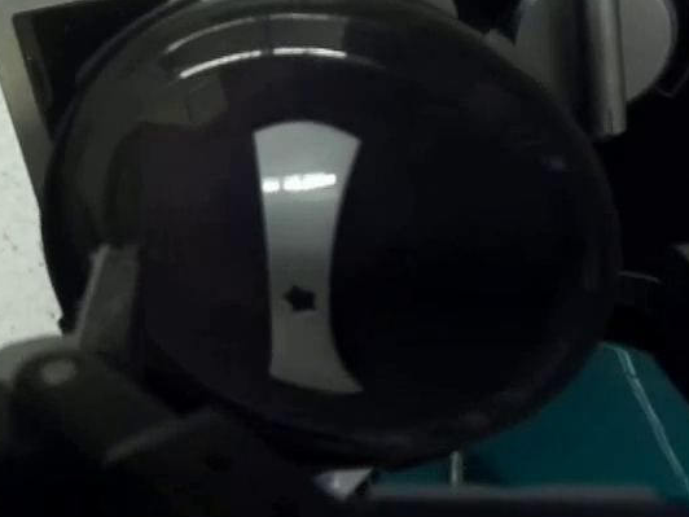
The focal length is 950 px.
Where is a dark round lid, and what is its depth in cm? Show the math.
Position in the image: (339, 170)
Edge pixels: (80, 89), (595, 341)
Size in the image = sqrt((595 - 80)**2 + (341 - 89)**2) = 573 px
Actual size ~ 10.9 cm
Depth = focal length * actual size / size in the image = 950 * 10.9 / 573 = 18.1 cm
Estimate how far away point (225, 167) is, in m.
0.176
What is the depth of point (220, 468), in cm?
9.1
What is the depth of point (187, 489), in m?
0.088
